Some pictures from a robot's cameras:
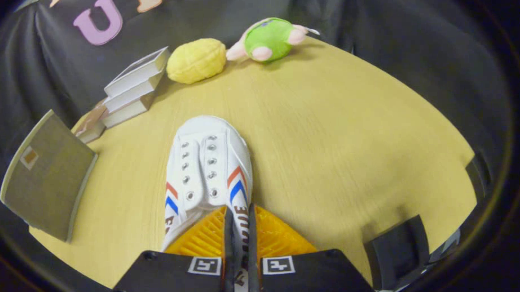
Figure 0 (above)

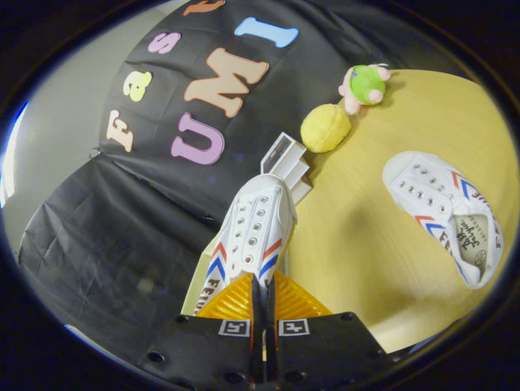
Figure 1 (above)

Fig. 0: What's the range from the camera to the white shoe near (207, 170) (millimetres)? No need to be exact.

roughly 176 millimetres

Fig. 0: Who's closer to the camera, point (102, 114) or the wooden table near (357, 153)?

the wooden table near (357, 153)

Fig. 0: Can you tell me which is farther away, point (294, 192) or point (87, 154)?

point (87, 154)

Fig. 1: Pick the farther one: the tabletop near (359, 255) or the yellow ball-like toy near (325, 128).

the yellow ball-like toy

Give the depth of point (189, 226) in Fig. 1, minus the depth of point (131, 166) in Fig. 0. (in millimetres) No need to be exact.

836 millimetres

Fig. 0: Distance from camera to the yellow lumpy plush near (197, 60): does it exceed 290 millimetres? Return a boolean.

true

